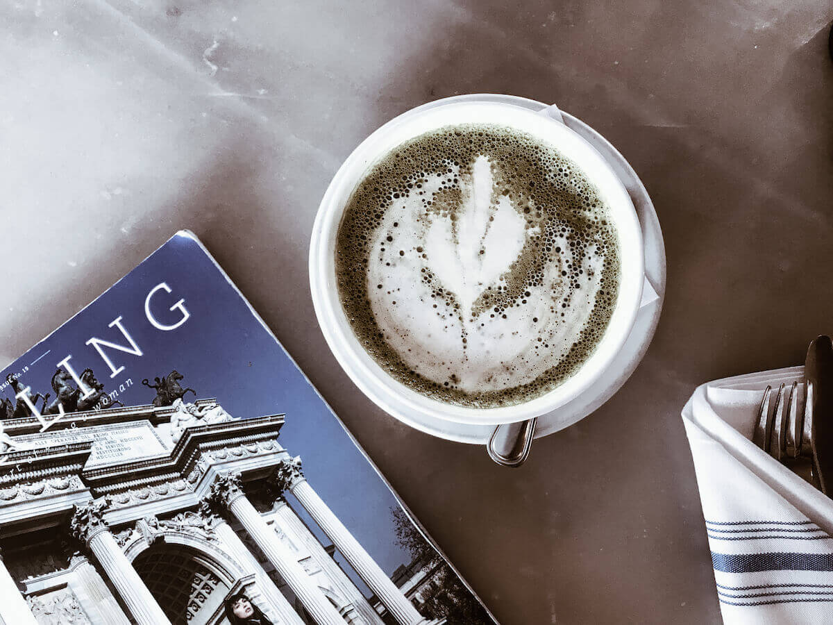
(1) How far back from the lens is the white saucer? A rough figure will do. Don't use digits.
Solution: Twenty-eight centimetres
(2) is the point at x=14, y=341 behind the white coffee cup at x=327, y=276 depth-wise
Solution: Yes
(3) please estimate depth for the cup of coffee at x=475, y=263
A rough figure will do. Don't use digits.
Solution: Twenty-seven centimetres
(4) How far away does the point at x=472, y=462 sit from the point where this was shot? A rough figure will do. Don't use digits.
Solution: Thirty-one centimetres
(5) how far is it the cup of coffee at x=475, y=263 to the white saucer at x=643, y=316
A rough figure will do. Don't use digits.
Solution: Seven centimetres
